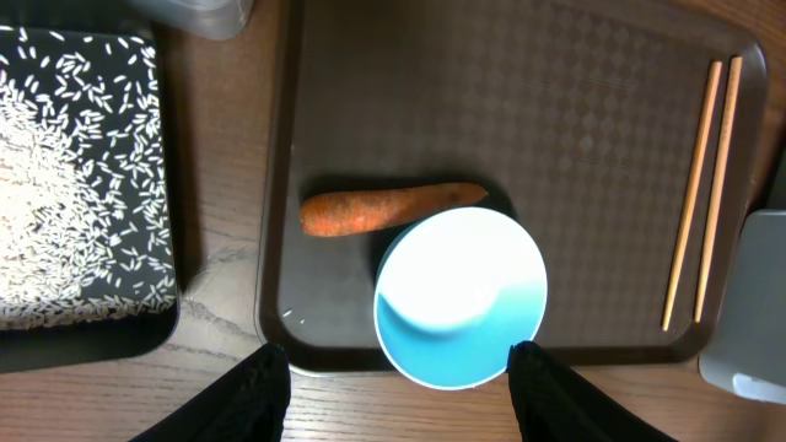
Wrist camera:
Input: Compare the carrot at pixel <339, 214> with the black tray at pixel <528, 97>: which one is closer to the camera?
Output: the carrot
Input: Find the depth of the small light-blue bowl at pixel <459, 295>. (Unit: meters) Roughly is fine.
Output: 0.31 meters
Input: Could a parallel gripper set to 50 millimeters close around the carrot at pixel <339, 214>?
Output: yes
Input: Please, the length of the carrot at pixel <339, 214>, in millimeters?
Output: 127 millimeters
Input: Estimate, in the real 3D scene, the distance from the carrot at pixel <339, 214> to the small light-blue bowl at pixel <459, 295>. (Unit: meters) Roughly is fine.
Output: 0.12 meters
